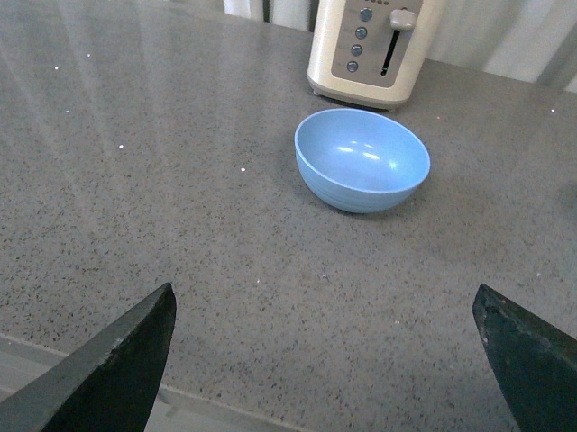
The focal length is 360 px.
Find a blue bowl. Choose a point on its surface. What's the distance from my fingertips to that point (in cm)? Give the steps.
Where the fingertips would meet: at (319, 296), depth ≈ 10.2 cm
Blue bowl: at (361, 161), depth ≈ 39.6 cm
Forward = object depth − fingertip depth = 39.6 − 10.2 = 29.4 cm
Right of the fingertips ≈ 7.2 cm
Down from the fingertips ≈ -8.7 cm
Straight-line distance = √(forward² + right² + down²) = √(29.4² + 7.2² + (-8.7)²) = 31.5 cm
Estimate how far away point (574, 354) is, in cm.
7.2
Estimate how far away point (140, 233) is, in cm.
31.4
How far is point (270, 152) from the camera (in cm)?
41.4
